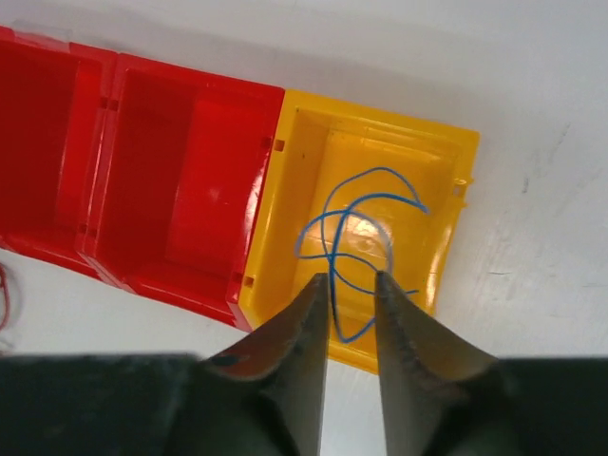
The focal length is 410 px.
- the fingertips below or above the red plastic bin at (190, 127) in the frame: below
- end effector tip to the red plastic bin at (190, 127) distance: 10.3 inches
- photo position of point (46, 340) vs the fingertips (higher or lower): lower
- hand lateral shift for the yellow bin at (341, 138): left 0.4 inches
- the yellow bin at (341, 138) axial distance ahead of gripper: 7.0 inches
